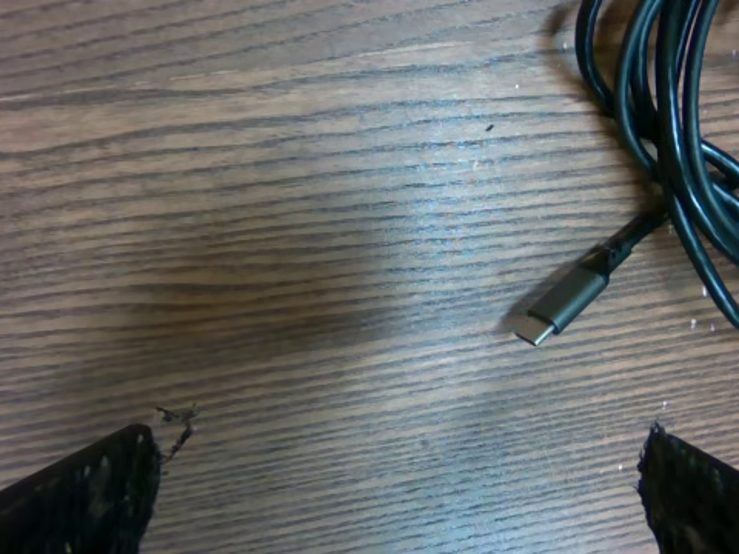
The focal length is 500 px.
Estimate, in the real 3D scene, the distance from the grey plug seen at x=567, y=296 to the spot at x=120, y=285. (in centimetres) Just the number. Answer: 12
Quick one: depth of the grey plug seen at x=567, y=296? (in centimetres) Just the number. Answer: 13
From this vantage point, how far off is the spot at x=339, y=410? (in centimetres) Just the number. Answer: 15
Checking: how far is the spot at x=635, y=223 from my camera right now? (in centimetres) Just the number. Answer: 15
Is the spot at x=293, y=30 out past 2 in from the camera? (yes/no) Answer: Yes
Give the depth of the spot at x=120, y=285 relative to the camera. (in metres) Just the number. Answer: 0.14
